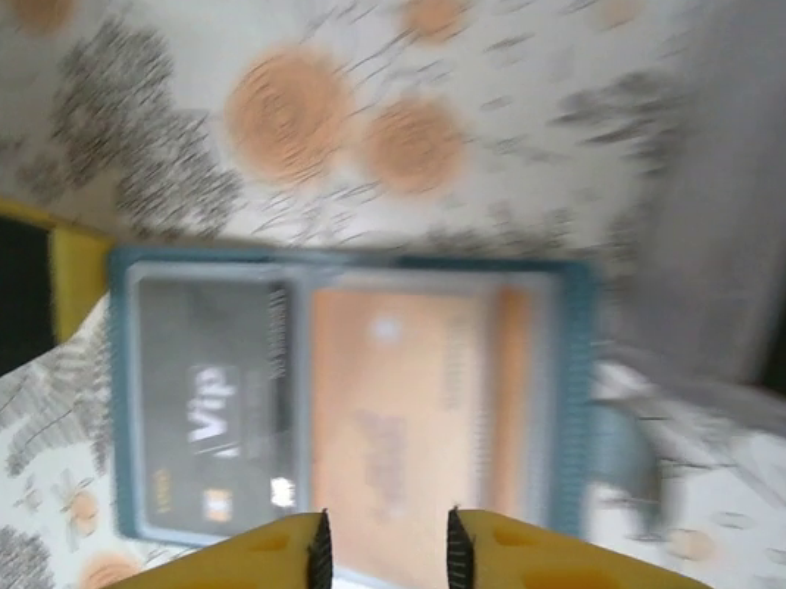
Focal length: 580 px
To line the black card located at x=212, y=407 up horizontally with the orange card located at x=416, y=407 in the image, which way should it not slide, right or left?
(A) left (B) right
A
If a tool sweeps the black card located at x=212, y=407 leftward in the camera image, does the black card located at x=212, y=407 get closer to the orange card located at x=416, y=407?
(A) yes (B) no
B
